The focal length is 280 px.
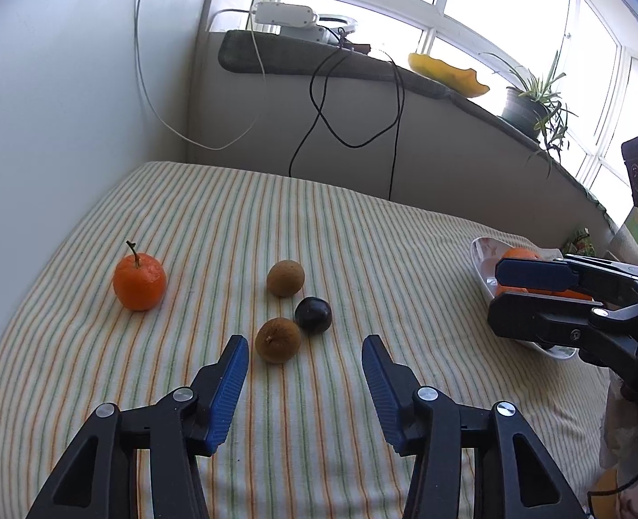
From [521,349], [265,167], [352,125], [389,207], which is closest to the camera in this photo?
[521,349]

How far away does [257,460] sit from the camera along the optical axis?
0.105 m

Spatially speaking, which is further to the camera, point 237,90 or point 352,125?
point 352,125

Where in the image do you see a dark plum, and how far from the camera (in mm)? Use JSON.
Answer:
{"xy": [312, 314], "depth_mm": 169}

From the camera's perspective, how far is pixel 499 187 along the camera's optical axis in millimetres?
556

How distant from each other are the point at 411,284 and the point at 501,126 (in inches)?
19.88

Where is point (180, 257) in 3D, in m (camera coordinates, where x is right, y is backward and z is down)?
(-0.106, -0.193, -0.003)

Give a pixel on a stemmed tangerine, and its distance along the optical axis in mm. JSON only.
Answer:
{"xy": [138, 280], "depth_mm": 139}

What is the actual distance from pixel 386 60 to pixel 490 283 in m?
0.414

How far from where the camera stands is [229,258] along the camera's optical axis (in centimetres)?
20.6

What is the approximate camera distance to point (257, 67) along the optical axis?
1.236ft

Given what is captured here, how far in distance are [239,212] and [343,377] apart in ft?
0.581

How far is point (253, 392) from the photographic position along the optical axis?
0.134m

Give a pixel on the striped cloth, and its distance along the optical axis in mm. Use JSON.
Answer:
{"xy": [356, 249], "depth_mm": 253}

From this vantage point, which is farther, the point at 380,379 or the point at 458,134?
the point at 458,134

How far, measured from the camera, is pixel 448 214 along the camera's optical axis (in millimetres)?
601

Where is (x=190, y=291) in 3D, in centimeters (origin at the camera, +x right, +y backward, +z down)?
(-8.8, -17.4, 2.2)

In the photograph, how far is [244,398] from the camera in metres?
0.129

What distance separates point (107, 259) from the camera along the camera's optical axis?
0.557 feet

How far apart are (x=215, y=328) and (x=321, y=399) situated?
77 millimetres
